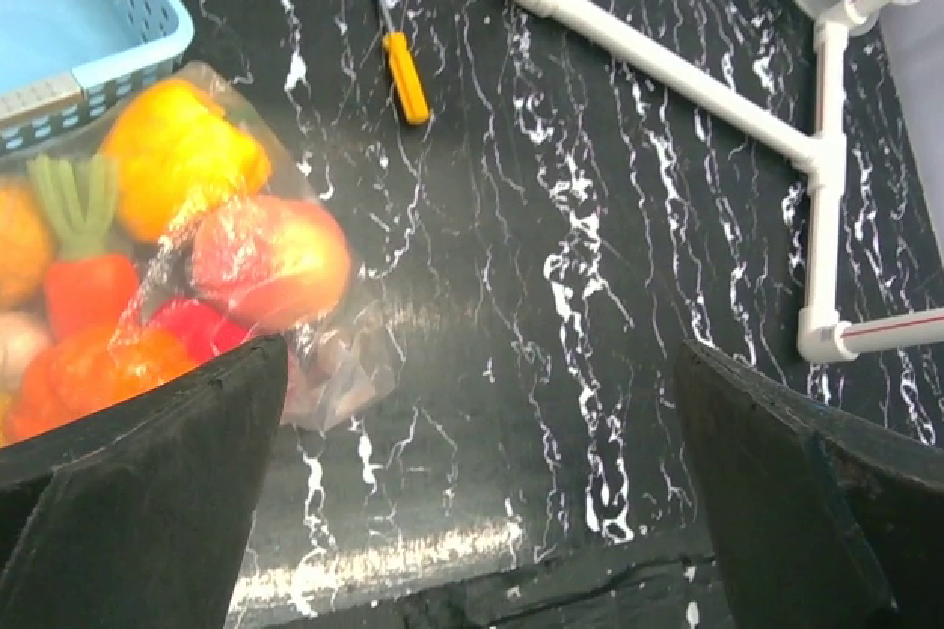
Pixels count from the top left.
gripper needs to line up with the bag at [137, 245] — move left or right? -> left
Quick one: is the gripper right or left of the yellow pepper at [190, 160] in the frame? -> right
Does 0.09 m of forward motion overshoot the yellow pepper, in terms of where the gripper's fingertips end up? Reply YES or NO. -> NO
